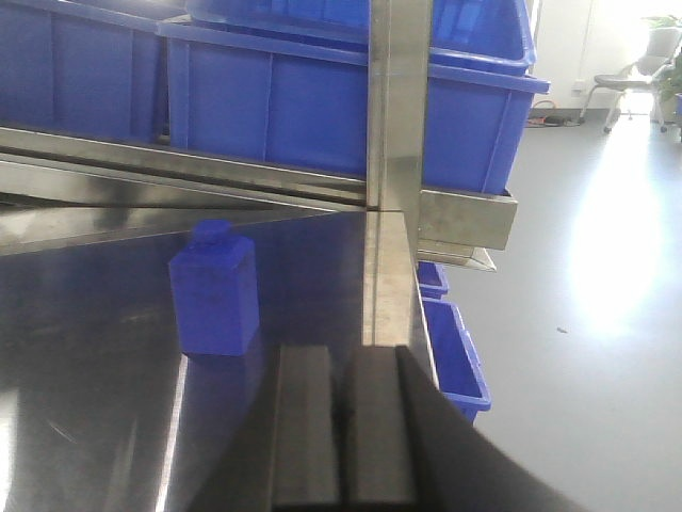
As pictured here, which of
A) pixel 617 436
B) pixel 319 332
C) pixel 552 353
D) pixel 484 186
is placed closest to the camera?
pixel 319 332

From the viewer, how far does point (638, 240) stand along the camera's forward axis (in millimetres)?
2374

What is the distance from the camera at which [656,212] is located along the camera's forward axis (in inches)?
104.84

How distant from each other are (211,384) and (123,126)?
50.7 cm

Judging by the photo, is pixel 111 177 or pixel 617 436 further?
pixel 617 436

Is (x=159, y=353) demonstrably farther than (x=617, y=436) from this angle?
No

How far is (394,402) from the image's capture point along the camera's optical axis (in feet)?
0.312

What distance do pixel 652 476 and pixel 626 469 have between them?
0.186 feet

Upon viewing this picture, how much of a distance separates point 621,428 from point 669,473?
0.499ft

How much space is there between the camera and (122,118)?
71.4 cm

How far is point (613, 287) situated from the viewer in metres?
2.010

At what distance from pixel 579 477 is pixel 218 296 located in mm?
1200

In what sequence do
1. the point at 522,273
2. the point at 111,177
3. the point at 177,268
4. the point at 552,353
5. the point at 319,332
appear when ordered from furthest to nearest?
the point at 522,273
the point at 552,353
the point at 111,177
the point at 319,332
the point at 177,268

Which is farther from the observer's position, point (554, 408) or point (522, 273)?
point (522, 273)

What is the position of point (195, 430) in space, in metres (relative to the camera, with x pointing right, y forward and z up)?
(-0.083, 0.296, -0.108)

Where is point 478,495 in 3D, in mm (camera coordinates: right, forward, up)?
(17, 68, -33)

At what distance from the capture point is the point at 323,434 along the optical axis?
8.6 centimetres

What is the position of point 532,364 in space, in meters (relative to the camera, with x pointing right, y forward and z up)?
(0.574, 1.602, -0.381)

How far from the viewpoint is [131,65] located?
0.688 m

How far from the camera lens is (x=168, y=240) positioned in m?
0.542

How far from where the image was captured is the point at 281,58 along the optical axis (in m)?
0.627

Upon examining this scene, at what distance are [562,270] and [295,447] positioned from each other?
7.337 feet

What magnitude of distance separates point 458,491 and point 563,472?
137.0 cm
